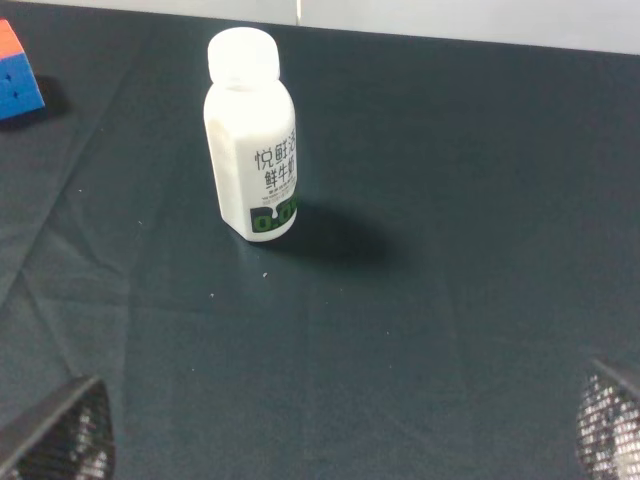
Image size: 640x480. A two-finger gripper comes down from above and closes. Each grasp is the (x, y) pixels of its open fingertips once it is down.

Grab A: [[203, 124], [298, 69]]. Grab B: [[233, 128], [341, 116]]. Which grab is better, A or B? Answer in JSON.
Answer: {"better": "A", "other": "misses"}

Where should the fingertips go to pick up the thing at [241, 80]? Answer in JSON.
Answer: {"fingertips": [[194, 98], [301, 93]]}

